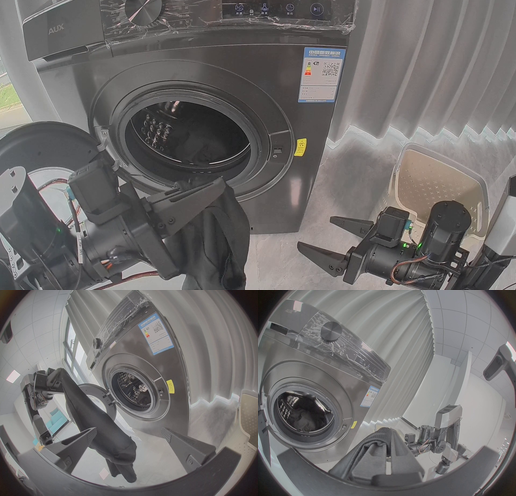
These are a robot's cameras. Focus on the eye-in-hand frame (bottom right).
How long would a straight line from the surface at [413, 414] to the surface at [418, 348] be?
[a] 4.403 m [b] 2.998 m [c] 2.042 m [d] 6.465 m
[c]

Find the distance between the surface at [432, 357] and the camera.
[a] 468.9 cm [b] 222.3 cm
[b]

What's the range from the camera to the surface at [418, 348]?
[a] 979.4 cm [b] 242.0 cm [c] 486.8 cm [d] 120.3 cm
[d]

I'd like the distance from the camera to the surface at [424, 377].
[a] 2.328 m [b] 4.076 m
[a]

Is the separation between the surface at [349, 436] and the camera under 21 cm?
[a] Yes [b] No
[b]

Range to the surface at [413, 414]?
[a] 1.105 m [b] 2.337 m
[b]

